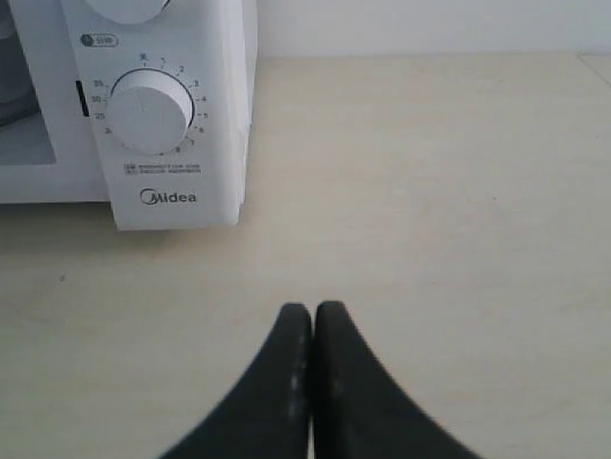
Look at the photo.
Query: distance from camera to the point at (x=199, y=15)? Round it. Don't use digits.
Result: Twenty-nine centimetres.
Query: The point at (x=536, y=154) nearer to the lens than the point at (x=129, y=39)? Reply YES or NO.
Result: NO.
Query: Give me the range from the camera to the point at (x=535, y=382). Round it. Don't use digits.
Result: Thirty-one centimetres.
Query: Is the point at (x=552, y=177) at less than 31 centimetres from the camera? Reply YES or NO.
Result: NO.
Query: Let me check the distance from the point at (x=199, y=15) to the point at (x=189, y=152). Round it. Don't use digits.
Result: Eight centimetres.
